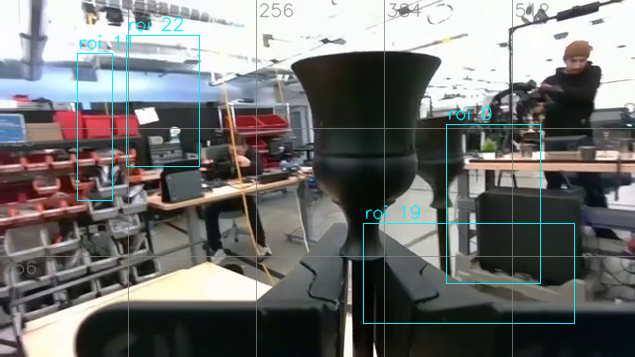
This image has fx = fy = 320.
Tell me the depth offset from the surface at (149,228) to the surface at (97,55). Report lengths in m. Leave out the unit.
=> 2.09
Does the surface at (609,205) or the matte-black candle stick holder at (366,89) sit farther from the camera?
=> surface at (609,205)
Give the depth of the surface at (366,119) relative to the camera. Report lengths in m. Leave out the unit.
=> 0.07
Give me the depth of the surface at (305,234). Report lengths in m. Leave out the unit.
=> 3.23
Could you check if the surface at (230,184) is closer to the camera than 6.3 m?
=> yes
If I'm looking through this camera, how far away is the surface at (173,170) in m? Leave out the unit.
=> 2.07
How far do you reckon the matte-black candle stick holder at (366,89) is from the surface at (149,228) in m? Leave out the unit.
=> 2.39
